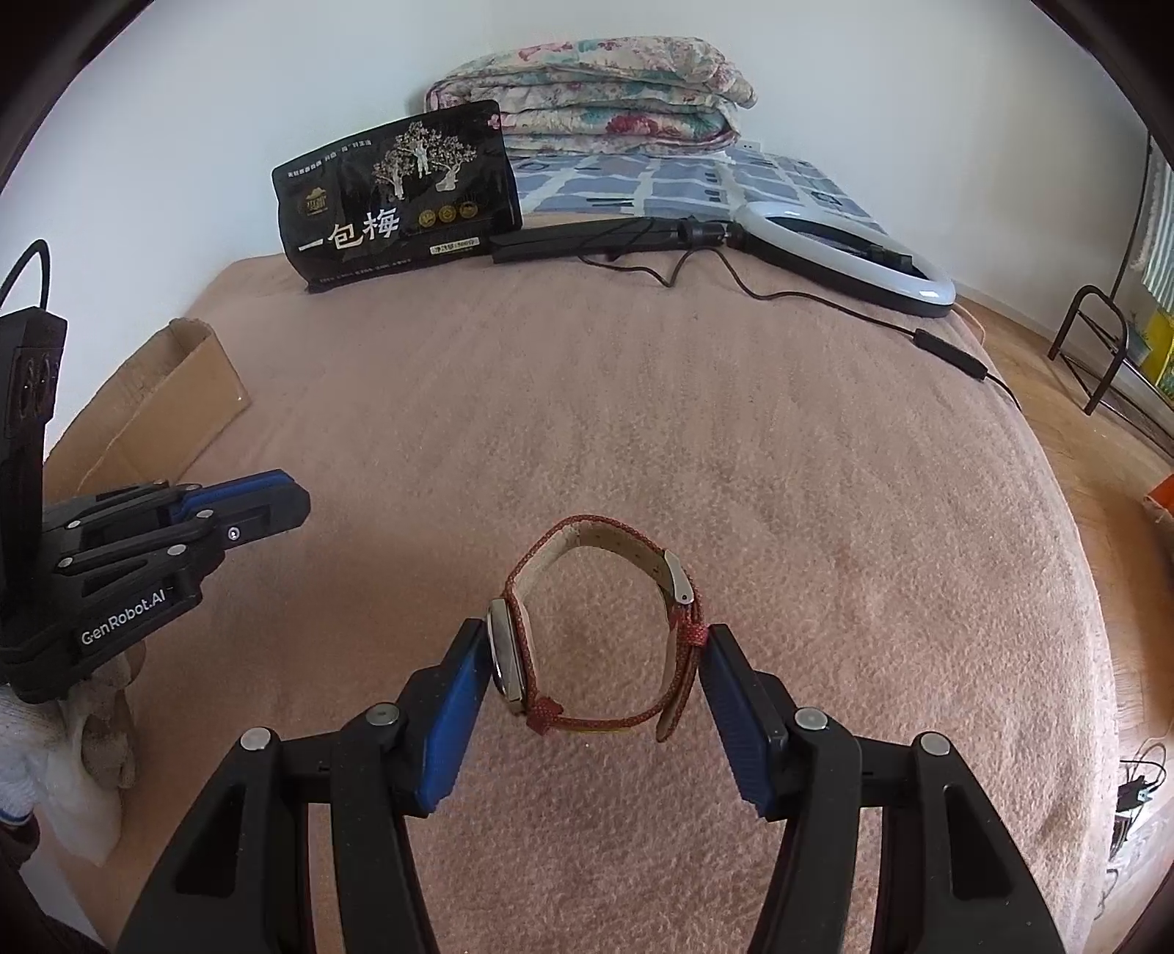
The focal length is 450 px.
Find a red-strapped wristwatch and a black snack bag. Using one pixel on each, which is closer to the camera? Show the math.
Red-strapped wristwatch: at (515, 674), depth: about 10.0 cm
Black snack bag: at (417, 190), depth: about 30.8 cm
Comparison: 10.0 < 30.8
Answer: red-strapped wristwatch
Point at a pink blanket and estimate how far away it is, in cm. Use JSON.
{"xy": [858, 505], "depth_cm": 17.8}
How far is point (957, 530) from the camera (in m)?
0.166
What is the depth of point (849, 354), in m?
0.251
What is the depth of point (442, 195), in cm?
31.4
